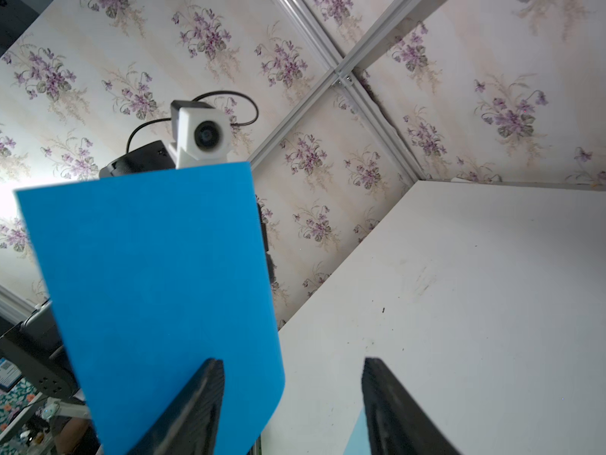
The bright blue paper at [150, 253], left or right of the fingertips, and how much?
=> 0.047 m left
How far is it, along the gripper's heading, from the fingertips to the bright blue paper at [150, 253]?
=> around 0.009 m
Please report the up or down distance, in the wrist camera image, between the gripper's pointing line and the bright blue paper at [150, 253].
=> 0.042 m up
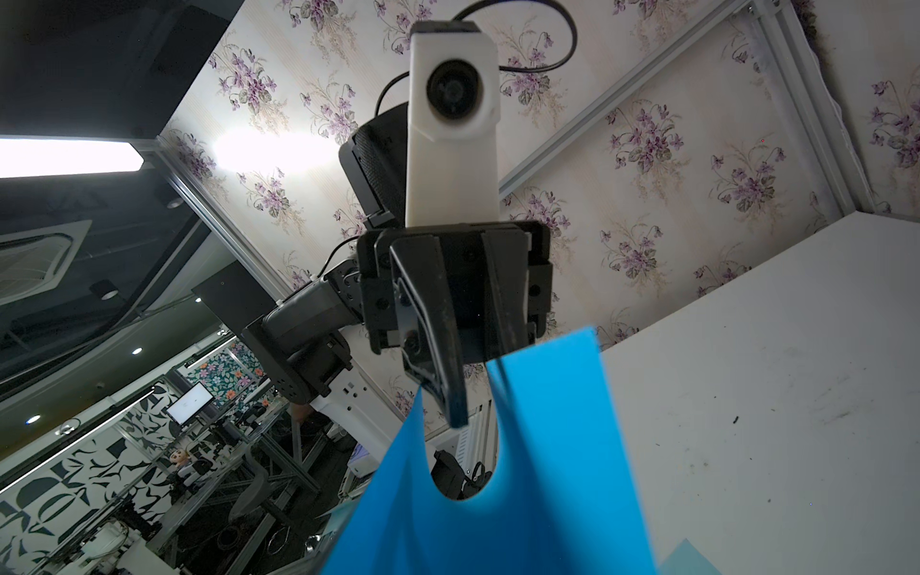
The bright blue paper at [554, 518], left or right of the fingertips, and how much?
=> 0.019 m right
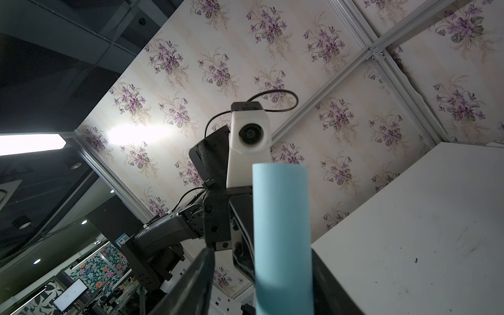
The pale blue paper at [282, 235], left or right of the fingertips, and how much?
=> 0.011 m right
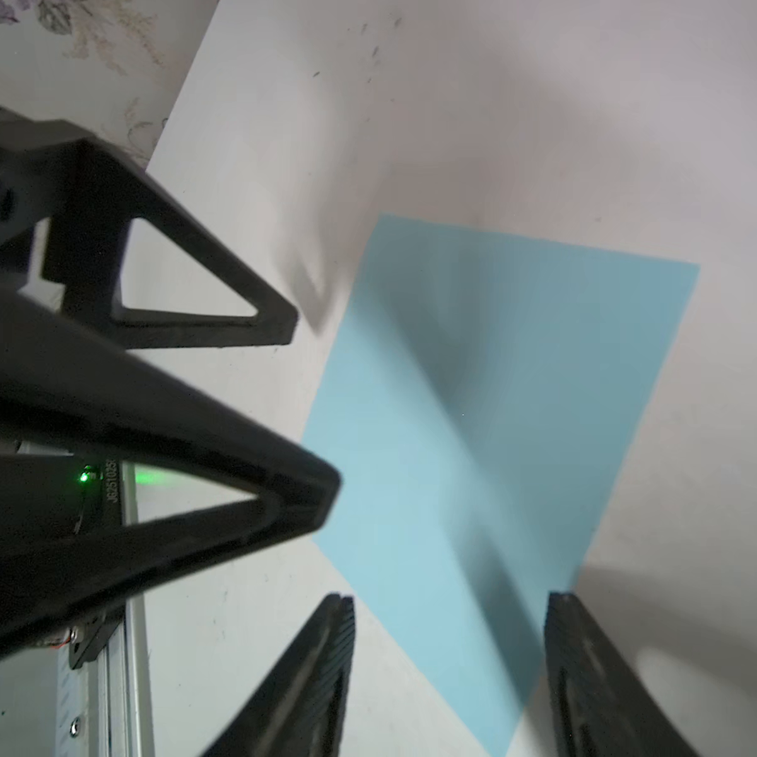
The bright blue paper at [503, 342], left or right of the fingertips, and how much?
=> 0.016 m right
